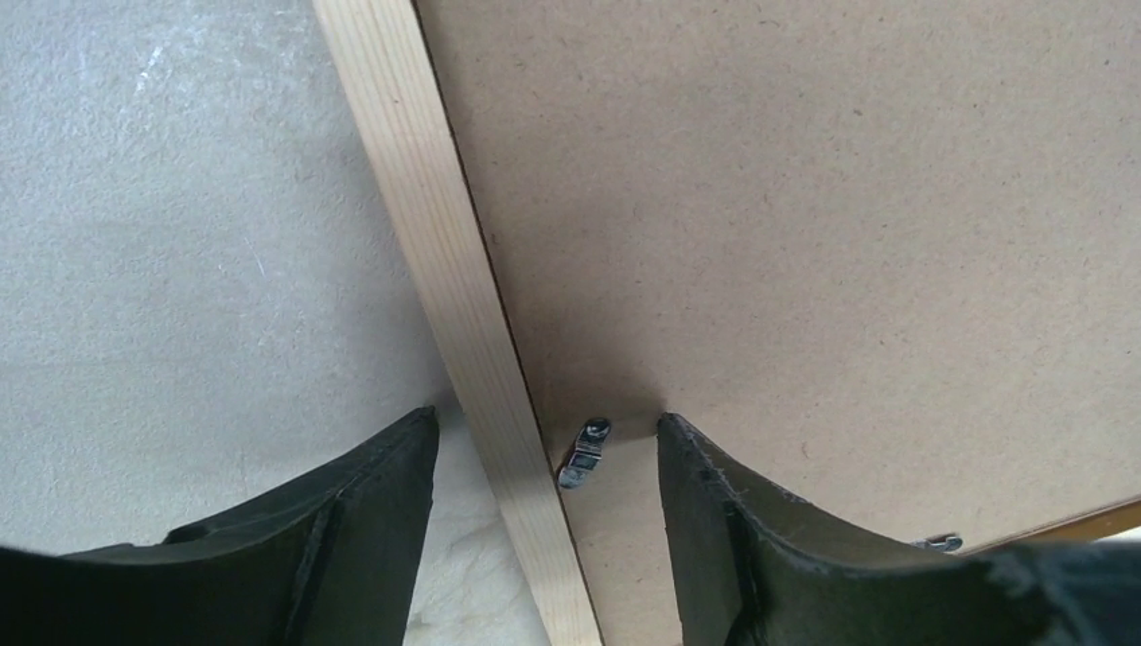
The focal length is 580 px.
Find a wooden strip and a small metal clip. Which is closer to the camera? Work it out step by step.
Wooden strip: pixel (462, 296), depth ≈ 12.1 cm
Small metal clip: pixel (584, 456), depth ≈ 15.3 cm
Compare the depths: 12.1 < 15.3
Closer: wooden strip
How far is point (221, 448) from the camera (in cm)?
14.1
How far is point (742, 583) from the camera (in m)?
0.075
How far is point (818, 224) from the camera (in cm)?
13.6
